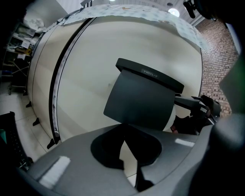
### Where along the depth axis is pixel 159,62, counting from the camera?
~19.3 cm

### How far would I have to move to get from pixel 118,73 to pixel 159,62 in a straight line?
~17.9 cm

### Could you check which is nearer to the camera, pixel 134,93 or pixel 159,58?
pixel 134,93

